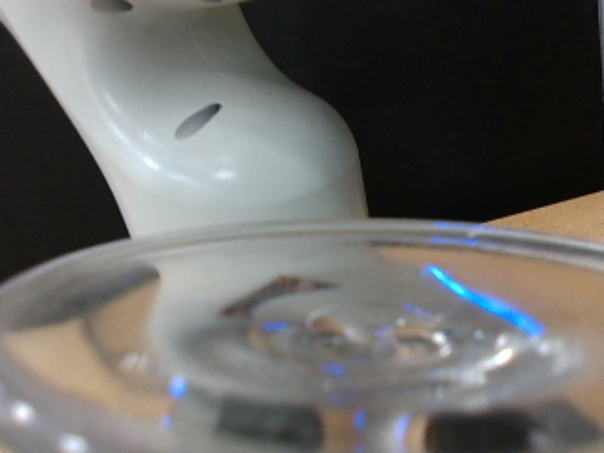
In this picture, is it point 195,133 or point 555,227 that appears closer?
point 195,133

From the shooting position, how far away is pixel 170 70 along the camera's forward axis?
0.23 m

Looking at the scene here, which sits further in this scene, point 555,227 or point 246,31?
point 555,227

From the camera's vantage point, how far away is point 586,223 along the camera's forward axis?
22.86 inches

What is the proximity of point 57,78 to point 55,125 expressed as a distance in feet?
1.07

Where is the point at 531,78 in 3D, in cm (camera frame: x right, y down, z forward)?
(23.8, -15.9, 62.9)

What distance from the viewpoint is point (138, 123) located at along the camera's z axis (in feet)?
0.73

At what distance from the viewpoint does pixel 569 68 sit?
0.63 meters

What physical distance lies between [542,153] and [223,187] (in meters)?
0.54

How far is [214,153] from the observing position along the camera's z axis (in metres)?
0.22

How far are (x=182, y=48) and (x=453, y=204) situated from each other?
0.48 m

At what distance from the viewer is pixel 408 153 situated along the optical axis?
0.63 m

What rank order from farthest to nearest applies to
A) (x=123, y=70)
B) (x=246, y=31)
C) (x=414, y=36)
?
(x=414, y=36), (x=246, y=31), (x=123, y=70)

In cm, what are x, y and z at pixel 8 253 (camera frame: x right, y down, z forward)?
(-29.3, 2.7, 56.1)

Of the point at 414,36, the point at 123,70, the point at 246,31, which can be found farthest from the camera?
the point at 414,36

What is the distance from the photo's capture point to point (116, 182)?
23.5 centimetres

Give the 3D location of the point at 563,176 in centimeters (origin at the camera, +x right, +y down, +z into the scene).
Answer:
(29.3, -5.7, 67.8)

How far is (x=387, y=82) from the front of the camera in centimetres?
59.5

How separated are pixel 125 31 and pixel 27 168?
0.37 metres

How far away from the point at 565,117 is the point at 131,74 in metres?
0.56

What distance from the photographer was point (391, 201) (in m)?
0.64

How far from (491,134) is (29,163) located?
0.47 metres

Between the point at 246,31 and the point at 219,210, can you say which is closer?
the point at 219,210
